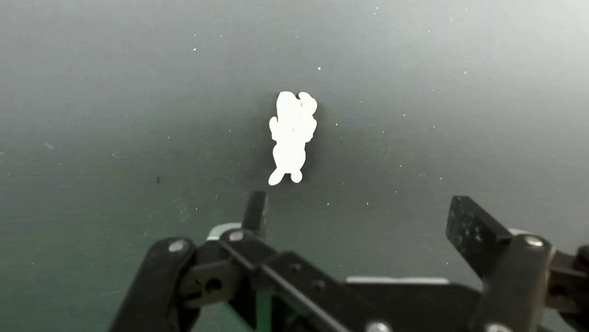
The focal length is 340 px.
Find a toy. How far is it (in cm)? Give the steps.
Pixel: (291, 138)
Endpoints: (292, 181), (293, 94)
Size in the image = sqrt((293 - 292)^2 + (181 - 94)^2) = 87 px
Real size: about 9.4 cm
Distance = focal length * real size / size in the image = 340 * 9.4 / 87 = 36.7 cm
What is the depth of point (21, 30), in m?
0.320
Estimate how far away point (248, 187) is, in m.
0.389
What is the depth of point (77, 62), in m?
0.333
